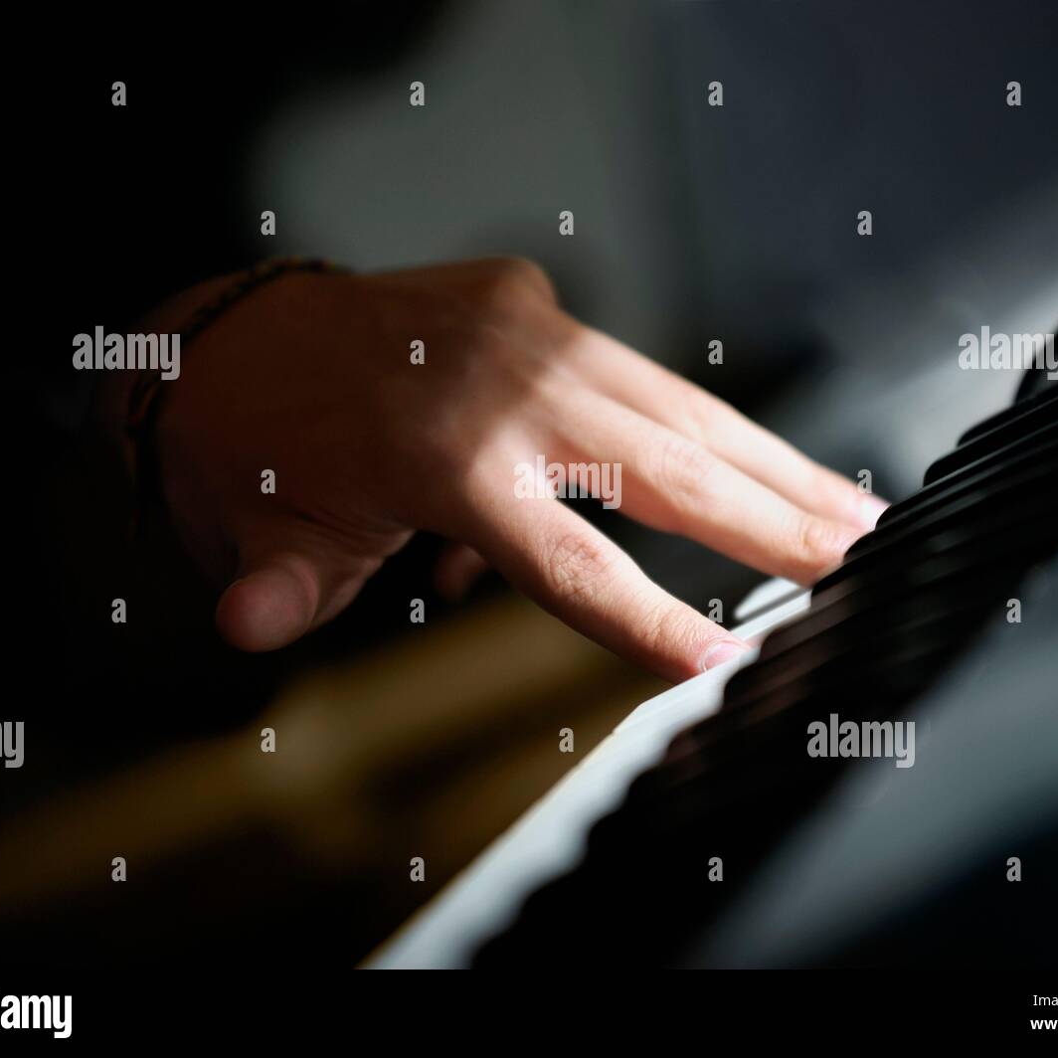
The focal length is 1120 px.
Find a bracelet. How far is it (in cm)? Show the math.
Location: (188, 335)
Edges: (136, 529), (273, 258)
Apparent span = √((273 − 136)² + (529 − 258)²) = 304 px
True span ≈ 6.3 cm
Depth = focal length × true span / apparent span = 1120 × 6.3 / 304 = 23.2 cm
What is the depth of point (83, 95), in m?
0.230
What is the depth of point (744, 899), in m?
0.132
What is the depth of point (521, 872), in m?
0.135
